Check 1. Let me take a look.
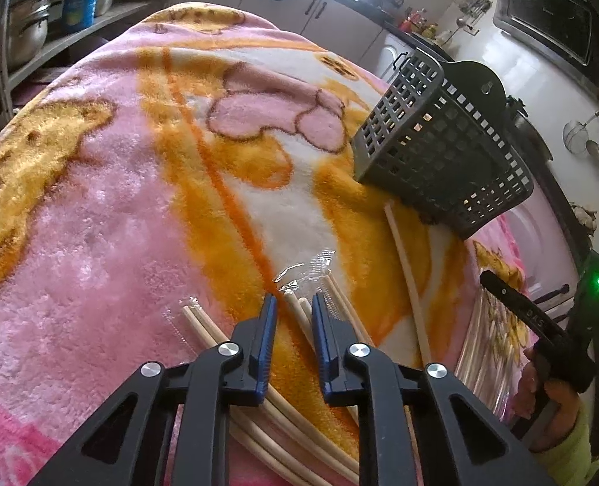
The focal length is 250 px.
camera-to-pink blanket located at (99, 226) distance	0.097 m
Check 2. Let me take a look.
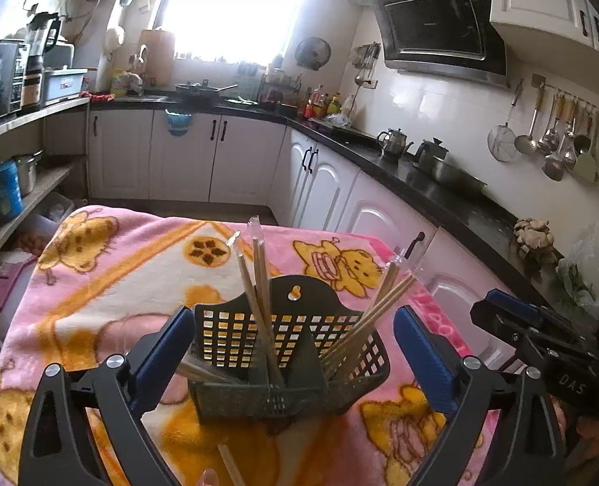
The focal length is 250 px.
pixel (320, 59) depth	1.687 m
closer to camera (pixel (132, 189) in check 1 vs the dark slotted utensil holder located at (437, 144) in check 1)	pixel (132, 189) in check 1
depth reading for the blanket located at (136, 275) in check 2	0.348 m
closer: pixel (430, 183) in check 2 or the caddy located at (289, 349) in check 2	the caddy located at (289, 349) in check 2
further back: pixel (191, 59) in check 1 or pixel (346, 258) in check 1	pixel (191, 59) in check 1
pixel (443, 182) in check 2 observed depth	0.868 m
